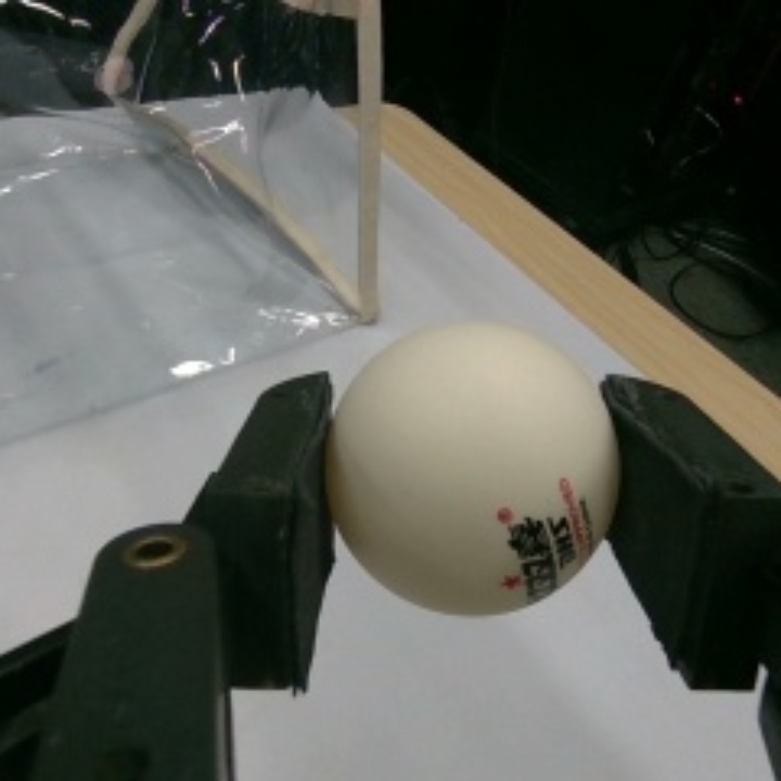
1. To grasp the ping-pong ball, what opening width is needed? Roughly is fine.
4 centimetres
